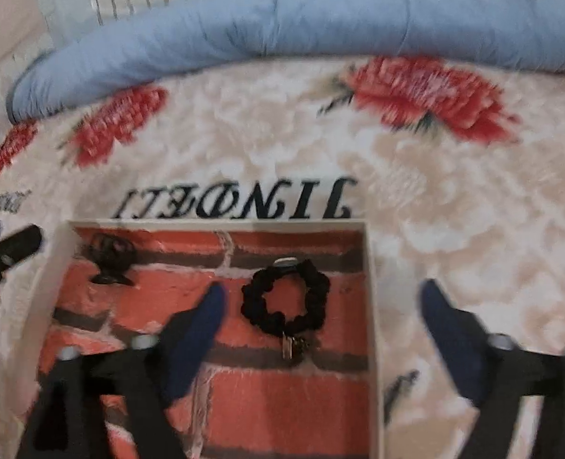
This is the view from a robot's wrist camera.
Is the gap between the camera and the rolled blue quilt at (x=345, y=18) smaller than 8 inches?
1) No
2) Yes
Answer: 1
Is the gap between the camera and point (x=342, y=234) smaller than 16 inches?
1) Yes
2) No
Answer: 1
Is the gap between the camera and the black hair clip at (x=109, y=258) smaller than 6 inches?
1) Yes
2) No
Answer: 2
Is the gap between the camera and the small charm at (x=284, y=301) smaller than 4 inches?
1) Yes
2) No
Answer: 2
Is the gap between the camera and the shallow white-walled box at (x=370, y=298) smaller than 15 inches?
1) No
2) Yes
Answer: 2
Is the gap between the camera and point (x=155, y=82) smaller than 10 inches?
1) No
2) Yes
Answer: 1
